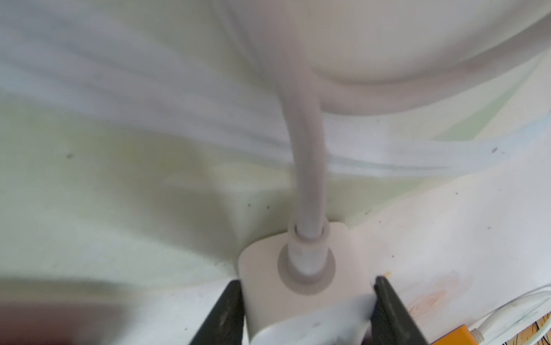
- Please compute the straight-line distance between the spot at (x=26, y=229) and the spot at (x=399, y=46). Report lengths in cm. Leave out the unit.
= 9.3
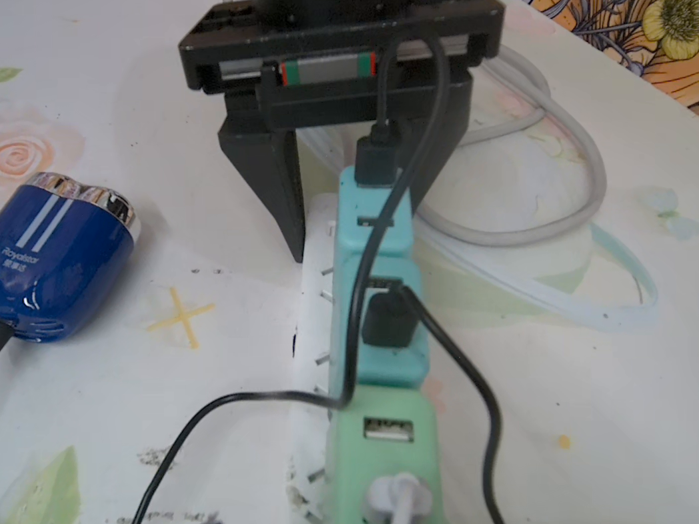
- Please compute the straight-line distance between the spot at (x=407, y=243) and the spot at (x=415, y=303). Report lengths in cm. Leave out the unit.
= 2.7
